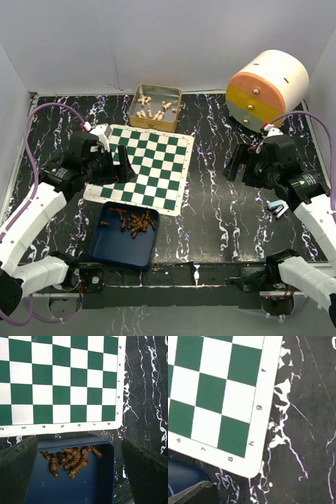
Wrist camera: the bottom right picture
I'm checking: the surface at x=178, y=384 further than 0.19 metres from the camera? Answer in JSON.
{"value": true}
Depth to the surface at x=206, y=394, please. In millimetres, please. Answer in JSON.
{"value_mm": 418}
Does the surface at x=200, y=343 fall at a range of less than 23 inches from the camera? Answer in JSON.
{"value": true}
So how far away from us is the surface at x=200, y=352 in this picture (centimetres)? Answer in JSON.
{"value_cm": 42.0}
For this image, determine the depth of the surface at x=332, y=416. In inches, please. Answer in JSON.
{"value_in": 13.2}
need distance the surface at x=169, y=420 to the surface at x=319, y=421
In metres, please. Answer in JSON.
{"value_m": 0.188}
